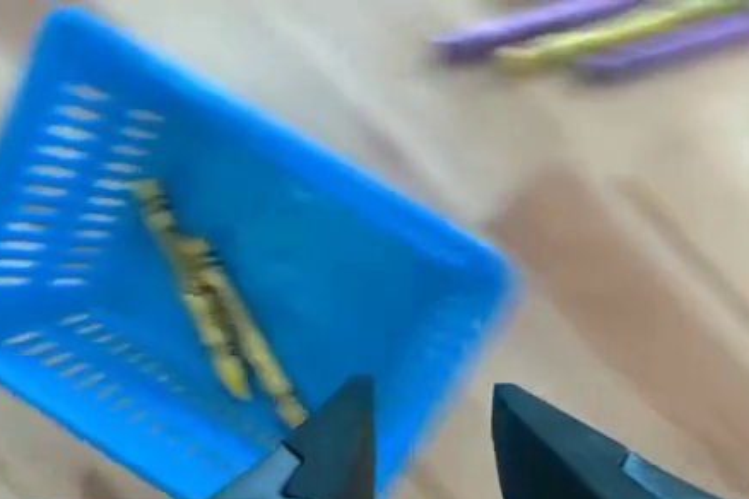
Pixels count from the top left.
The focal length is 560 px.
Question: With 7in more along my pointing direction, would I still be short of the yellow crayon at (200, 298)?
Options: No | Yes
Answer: No

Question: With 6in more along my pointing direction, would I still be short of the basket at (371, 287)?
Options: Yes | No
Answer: No

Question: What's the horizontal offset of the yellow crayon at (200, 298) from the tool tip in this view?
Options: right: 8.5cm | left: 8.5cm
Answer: left: 8.5cm

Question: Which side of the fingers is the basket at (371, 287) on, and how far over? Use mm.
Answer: Left: 19mm

